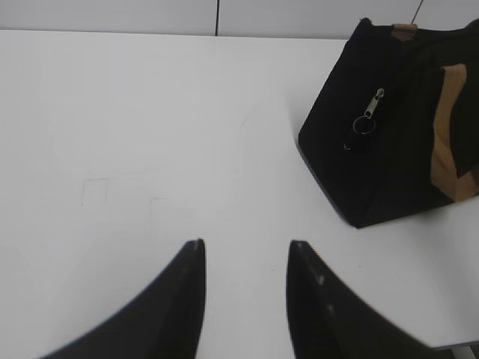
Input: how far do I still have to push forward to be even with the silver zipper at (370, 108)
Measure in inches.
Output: Roughly 10.7 in ahead of the tips.
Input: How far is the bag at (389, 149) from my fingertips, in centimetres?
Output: Close to 28.6 cm.
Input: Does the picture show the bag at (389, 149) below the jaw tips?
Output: No.
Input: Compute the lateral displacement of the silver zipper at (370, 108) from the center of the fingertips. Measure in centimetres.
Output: Should be 12.9 cm to the right.
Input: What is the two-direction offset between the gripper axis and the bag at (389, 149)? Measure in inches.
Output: The gripper should go 5.6 in to the right and 1.6 in down.
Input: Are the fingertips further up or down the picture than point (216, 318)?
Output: The fingertips are further up in the picture.
